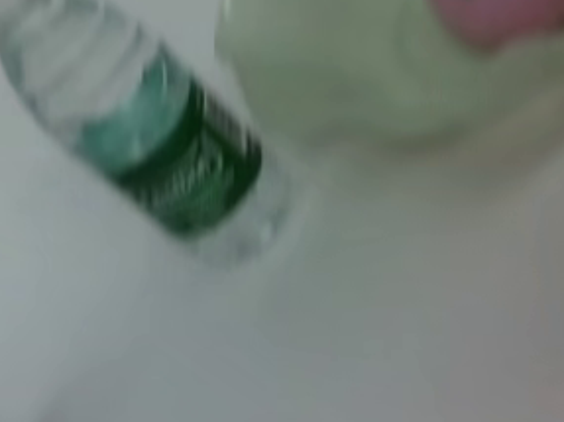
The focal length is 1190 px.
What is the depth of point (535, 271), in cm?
42.8
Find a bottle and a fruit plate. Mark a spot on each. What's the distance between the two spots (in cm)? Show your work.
Bottle: at (97, 79), depth ≈ 45.5 cm
Fruit plate: at (337, 46), depth ≈ 54.8 cm
Offset in the image plane ≈ 10.8 cm
Depth offset = 54.8 - 45.5 = 9.3 cm
Straight-line distance = √(offset in the image plane² + depth offset²) = √(10.8² + 9.3²) = 14.3 cm
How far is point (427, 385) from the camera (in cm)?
42.8
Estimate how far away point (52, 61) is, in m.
0.45
